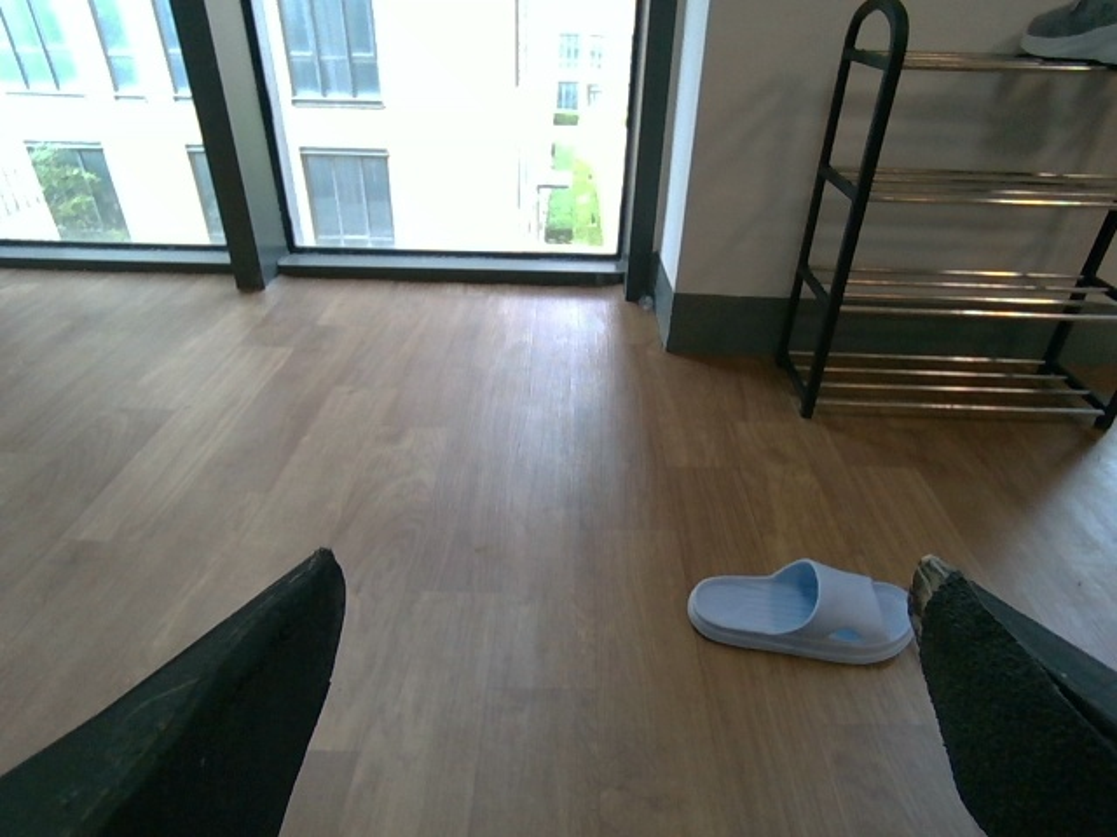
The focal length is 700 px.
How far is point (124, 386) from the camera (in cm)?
117.7
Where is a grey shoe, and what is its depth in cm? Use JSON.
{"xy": [1074, 28], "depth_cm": 94.2}
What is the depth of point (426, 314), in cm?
145.7
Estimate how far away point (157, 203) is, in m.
1.792
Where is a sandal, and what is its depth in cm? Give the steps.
Location: (801, 611)
Endpoints: (794, 655), (809, 560)
Apparent size = sqrt((809 - 794)^2 + (655 - 560)^2) = 96 px
True size ≈ 10.3 cm
Distance from the camera = focal length * true size / apparent size = 700 * 10.3 / 96 = 75.1 cm
